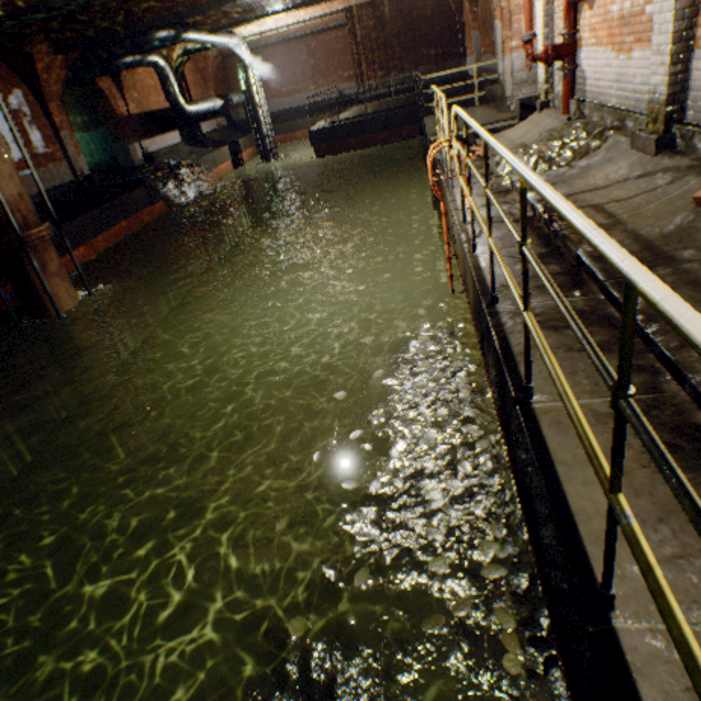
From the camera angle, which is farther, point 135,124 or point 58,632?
point 135,124

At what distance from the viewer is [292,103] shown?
3220 centimetres

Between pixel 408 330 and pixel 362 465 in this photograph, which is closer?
pixel 362 465

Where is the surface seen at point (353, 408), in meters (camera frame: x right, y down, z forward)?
(0.03, 1.38, 11.84)

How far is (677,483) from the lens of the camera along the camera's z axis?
1103 millimetres

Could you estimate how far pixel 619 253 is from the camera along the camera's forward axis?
1.25 meters

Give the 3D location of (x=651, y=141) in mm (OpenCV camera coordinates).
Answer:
(3136, -2200, 5212)

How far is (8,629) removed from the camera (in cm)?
799

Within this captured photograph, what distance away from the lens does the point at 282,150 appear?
104 feet

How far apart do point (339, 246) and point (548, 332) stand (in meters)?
19.8

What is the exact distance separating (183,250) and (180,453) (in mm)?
9928

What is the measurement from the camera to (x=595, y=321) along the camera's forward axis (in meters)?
3.48

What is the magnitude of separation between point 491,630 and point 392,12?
2356 centimetres

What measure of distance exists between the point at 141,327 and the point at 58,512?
272 inches

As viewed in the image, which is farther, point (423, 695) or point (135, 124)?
point (135, 124)

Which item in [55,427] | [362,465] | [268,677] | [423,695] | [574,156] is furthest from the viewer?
[55,427]

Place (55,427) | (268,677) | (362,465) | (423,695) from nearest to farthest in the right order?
1. (423,695)
2. (268,677)
3. (362,465)
4. (55,427)

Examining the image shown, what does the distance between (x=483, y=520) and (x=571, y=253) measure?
14.6 feet

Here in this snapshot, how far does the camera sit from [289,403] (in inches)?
503

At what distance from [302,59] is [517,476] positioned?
112 ft

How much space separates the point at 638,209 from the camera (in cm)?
465

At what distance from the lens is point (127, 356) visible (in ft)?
47.8

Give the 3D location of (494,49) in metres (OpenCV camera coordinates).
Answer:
(4.33, -9.21, 14.75)
